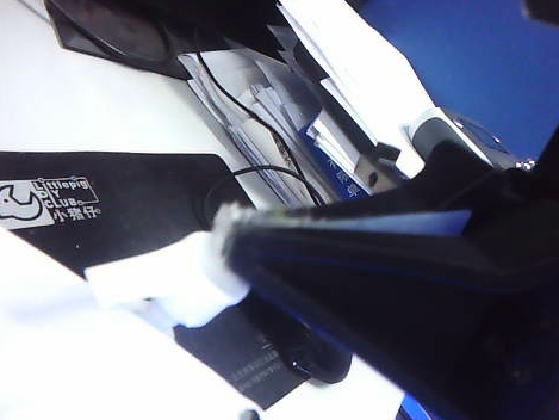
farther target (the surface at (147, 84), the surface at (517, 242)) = surface at (147, 84)
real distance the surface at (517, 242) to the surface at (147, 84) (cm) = 43.2
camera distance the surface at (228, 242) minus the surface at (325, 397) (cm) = -26.5
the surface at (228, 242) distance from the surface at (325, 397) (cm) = 29.6
